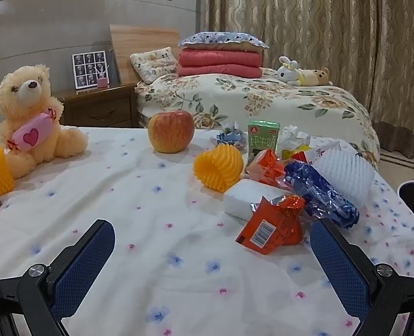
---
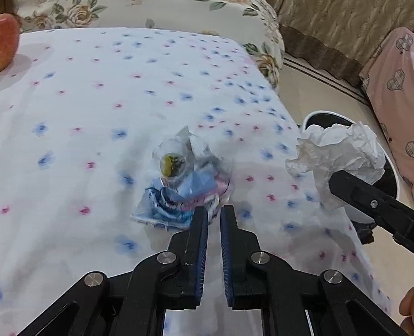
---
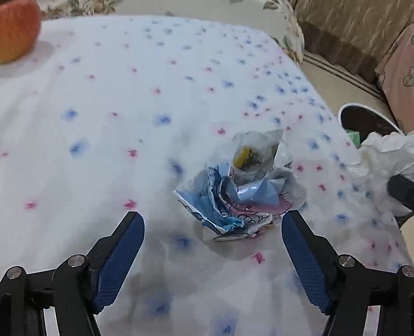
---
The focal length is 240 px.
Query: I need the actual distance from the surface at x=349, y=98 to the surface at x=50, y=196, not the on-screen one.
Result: The surface at x=349, y=98 and the surface at x=50, y=196 are 174.8 cm apart.
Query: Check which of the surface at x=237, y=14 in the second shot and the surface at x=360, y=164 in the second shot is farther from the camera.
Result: For the surface at x=237, y=14 in the second shot versus the surface at x=360, y=164 in the second shot, the deeper object is the surface at x=237, y=14 in the second shot.
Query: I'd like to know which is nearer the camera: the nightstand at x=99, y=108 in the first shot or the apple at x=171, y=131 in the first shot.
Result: Between the apple at x=171, y=131 in the first shot and the nightstand at x=99, y=108 in the first shot, the nearer to the camera turns out to be the apple.
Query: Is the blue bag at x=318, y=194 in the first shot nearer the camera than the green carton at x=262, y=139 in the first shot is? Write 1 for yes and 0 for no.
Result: 1
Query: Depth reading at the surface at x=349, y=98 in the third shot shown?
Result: The distance between the lens and the surface at x=349, y=98 in the third shot shown is 139.7 cm.
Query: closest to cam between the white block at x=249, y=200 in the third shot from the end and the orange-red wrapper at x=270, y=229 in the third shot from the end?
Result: Of the white block at x=249, y=200 in the third shot from the end and the orange-red wrapper at x=270, y=229 in the third shot from the end, nearest the camera position is the orange-red wrapper.
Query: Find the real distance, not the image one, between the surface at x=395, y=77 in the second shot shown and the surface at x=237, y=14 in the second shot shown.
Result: Measured point to point, the surface at x=395, y=77 in the second shot shown and the surface at x=237, y=14 in the second shot shown are 144.6 cm apart.
